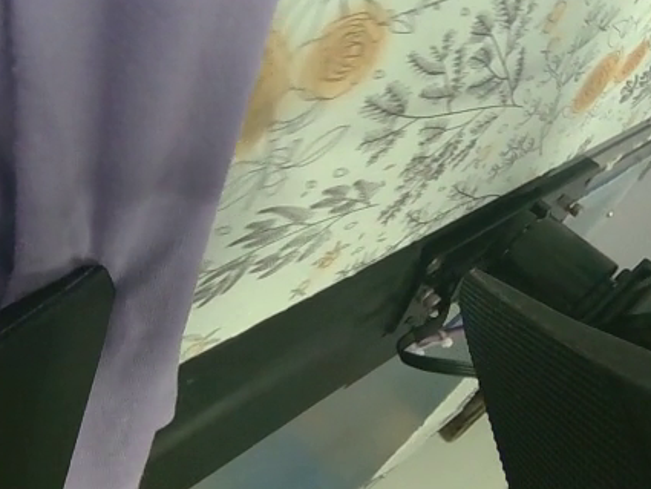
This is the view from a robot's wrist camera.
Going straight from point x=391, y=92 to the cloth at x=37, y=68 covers 11.6 centimeters.
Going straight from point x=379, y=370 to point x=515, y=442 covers 29.9 centimeters.
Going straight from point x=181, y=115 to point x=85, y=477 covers 11.2 centimeters.
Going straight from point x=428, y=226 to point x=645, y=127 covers 29.0 centimeters.
